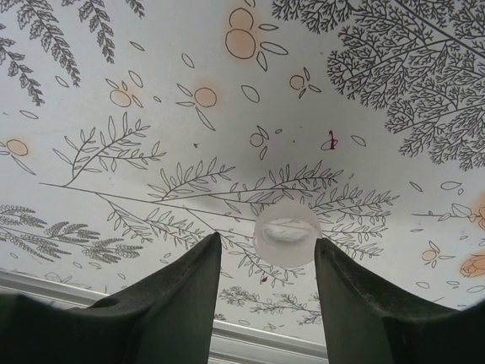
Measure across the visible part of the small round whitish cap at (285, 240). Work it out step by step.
True size ≈ 3.3 cm
Endpoints: (279, 266), (295, 202)
Size in the image = sqrt((295 - 279)^2 + (266 - 202)^2) = 66 px
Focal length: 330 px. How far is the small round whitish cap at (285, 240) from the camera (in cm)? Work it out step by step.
Distance = focal length * true size / size in the image = 330 * 3.3 / 66 = 16.5 cm
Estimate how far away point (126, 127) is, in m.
0.138
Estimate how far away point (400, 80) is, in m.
0.123
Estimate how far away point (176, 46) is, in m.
0.119
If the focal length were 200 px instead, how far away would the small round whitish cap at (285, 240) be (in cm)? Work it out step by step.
Distance = focal length * true size / size in the image = 200 * 3.3 / 66 = 10.0 cm
